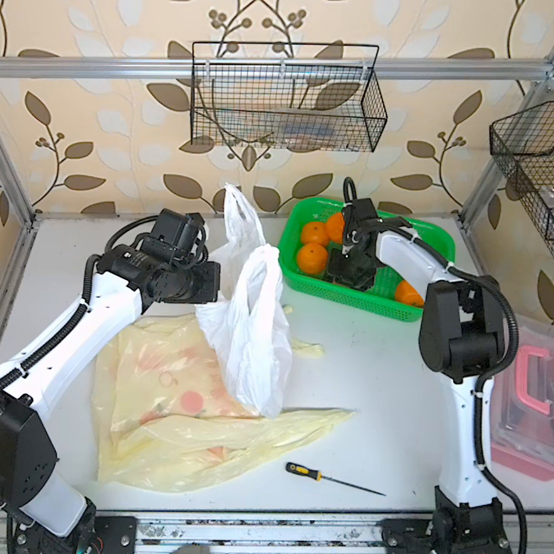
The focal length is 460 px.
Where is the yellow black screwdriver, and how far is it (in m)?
(295, 467), 0.822 m
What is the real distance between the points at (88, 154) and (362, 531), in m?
0.96
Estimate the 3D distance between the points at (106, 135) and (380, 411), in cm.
84.4
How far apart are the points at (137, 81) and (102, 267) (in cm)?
56.1
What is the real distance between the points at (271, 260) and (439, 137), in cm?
67.1
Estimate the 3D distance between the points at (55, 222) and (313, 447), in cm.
84.6
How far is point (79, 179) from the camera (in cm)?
116.8
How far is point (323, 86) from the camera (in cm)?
96.4
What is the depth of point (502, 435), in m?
0.77
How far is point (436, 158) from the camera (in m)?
1.12
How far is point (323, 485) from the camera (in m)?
0.81
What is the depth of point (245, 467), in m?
0.81
